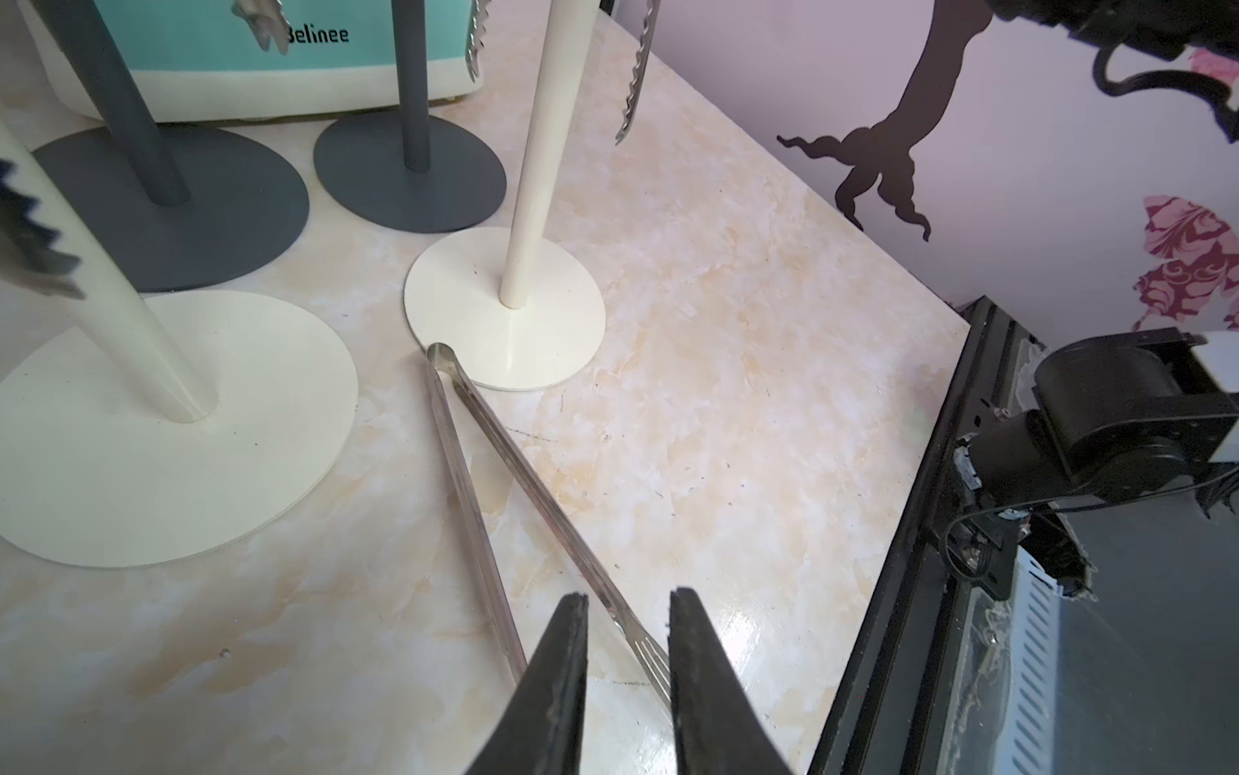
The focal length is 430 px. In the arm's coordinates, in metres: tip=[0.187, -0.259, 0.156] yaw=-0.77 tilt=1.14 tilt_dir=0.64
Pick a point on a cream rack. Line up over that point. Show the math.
Cream rack: pixel (530, 168)
Going straight down, the gripper lands at: (529, 671)
Offset right in the image ≈ -0.041 m
Offset up in the image ≈ 0.203 m
Image right, in the arm's axes = (cos(yaw), sin(yaw)) = (cos(-0.77), sin(-0.77)) = (0.718, -0.696)
Image up, in the arm's axes = (-sin(yaw), cos(yaw)) = (0.696, 0.718)
Move = offset right · image right + offset up · image up = -0.041 · (0.718, -0.696) + 0.203 · (0.696, 0.718) = (0.112, 0.174) m
Goal = tip + move = (0.187, -0.259) + (0.112, 0.174) = (0.299, -0.085) m
Length of the move = √(0.112² + 0.174²) = 0.207 m
Lined up already (within 0.02 m)? 0.207 ≥ 0.02, so no
